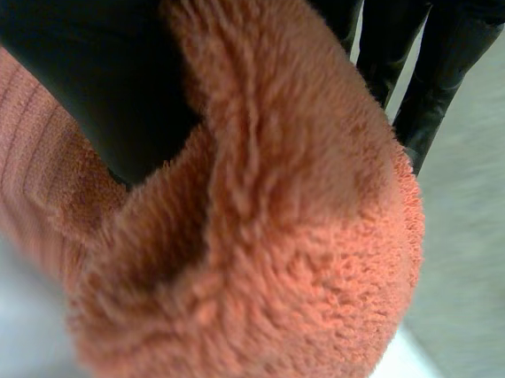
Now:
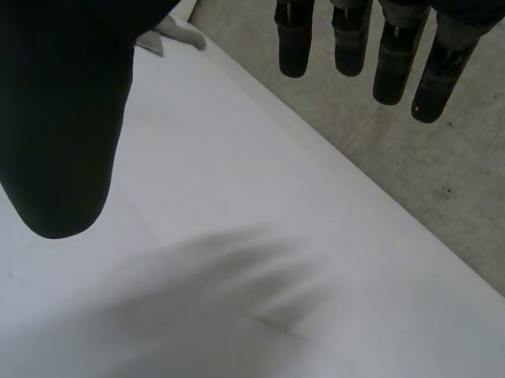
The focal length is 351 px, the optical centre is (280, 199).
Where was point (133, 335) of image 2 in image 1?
out of view
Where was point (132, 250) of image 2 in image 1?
out of view
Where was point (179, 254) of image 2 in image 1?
out of view
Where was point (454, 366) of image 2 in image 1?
out of view
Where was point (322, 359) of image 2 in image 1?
out of view
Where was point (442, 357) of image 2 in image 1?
out of view
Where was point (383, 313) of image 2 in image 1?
out of view
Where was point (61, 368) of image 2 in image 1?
out of view
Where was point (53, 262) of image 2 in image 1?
out of view
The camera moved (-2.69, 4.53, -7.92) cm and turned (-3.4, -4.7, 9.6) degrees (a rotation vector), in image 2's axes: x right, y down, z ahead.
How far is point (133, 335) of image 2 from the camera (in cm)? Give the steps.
Same point in image 1: out of view, so can't triangulate
Depth ≈ 15.9 cm
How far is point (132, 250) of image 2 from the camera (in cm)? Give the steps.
Same point in image 1: out of view, so can't triangulate
Depth ≈ 19.7 cm
